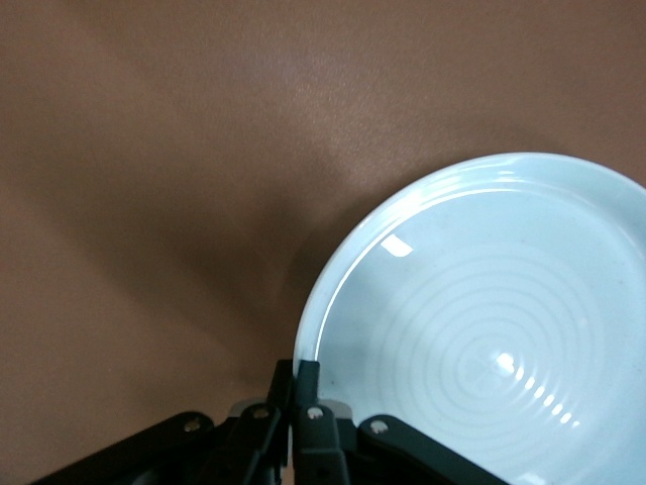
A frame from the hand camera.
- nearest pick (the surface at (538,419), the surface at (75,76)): the surface at (75,76)
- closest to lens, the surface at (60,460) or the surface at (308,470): the surface at (308,470)
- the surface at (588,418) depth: 6.8 inches
